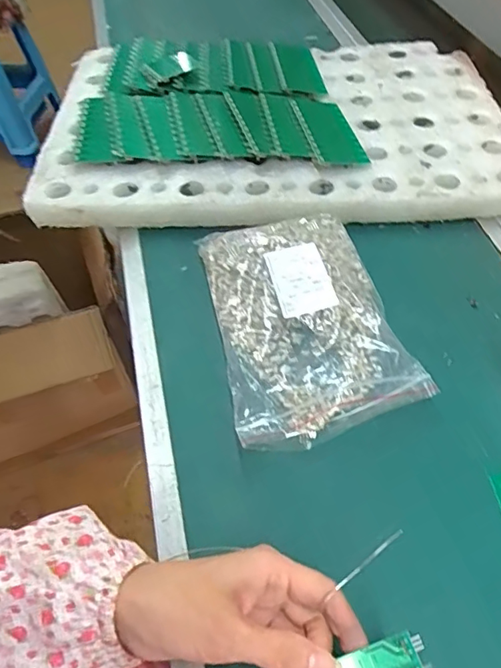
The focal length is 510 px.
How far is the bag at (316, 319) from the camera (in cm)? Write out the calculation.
Opposite edges: (287, 220), (333, 437)
Physical size ≈ 20.2 cm
Size in pixels = sqrt((333 - 287)^2 + (437 - 220)^2) = 222 px
Depth = focal length * physical size / size in pixels = 510 * 20.2 / 222 = 46.4 cm
